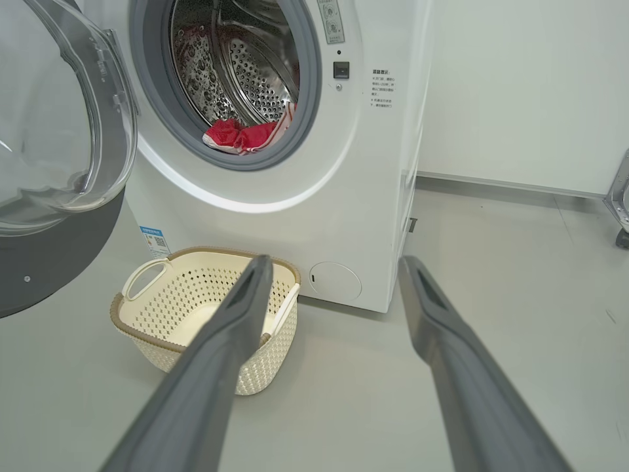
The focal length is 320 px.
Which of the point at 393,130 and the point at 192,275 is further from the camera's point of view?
the point at 192,275

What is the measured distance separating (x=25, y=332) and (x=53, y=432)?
0.279 m

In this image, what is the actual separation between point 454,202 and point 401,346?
579mm

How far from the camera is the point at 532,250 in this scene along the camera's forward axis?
77.5 centimetres

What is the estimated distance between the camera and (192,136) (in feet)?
1.838

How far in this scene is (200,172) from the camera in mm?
587

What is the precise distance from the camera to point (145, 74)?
20.49 inches

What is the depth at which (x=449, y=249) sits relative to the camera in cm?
79.5

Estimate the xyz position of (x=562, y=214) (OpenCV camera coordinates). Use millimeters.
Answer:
(710, -63, 902)

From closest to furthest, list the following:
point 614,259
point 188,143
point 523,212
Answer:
point 188,143, point 614,259, point 523,212

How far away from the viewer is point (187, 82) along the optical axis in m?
0.580

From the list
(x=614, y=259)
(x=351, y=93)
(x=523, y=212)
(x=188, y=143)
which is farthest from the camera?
(x=523, y=212)

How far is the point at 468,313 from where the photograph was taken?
625 mm

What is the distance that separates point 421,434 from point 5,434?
0.615m

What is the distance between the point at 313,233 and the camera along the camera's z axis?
555 millimetres

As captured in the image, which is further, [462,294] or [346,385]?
[462,294]

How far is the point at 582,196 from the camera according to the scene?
2.902 feet

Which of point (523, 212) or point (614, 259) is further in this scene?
point (523, 212)

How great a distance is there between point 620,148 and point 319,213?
0.839 metres

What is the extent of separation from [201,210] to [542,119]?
0.872 metres

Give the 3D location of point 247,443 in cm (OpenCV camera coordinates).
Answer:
(-9.2, 28.8, 44.9)

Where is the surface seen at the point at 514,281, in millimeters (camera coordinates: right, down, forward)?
(435, 99, 692)

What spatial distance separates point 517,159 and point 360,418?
81.8cm
